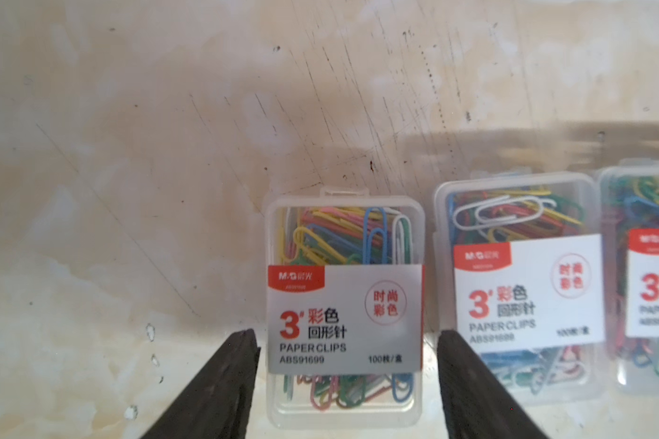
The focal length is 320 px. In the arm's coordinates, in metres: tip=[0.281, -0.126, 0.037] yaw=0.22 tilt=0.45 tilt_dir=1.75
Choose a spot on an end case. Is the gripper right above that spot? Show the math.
End case: at (344, 244)
Where the gripper would land: (339, 349)
Error right in the picture ≈ 0.002 m
Error up in the picture ≈ 0.029 m
Picture right, in the arm's axes = (cos(yaw), sin(yaw)) = (cos(0.22), sin(0.22)) = (0.976, 0.218)
Picture up, in the arm's axes = (-sin(yaw), cos(yaw)) = (-0.218, 0.976)
Move = error right × picture right + error up × picture up = 0.002 × (0.976, 0.218) + 0.029 × (-0.218, 0.976) = (-0.004, 0.029) m
Goal = tip + move = (0.281, -0.126) + (-0.004, 0.029) = (0.277, -0.097) m
Distance to move = √((-0.004)² + 0.029²) = 0.029 m
Lined up (within 0.02 m)? 0.029 ≥ 0.02, so no
